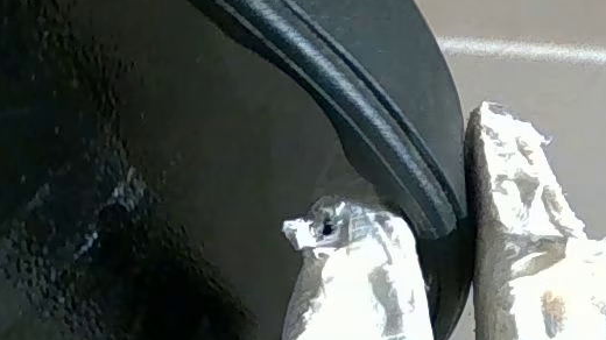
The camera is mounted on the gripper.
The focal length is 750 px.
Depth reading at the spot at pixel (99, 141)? Its depth is about 0.111 m.
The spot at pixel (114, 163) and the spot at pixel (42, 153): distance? Around 0.012 m, point to point.
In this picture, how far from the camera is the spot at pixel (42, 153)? Roughly 0.105 m.
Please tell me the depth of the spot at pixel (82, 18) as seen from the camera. Somewhere near 0.108 m.
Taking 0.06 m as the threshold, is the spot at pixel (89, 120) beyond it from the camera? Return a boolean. true
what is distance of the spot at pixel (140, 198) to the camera Approximately 0.120 m.
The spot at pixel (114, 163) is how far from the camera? It's 0.114 m away.
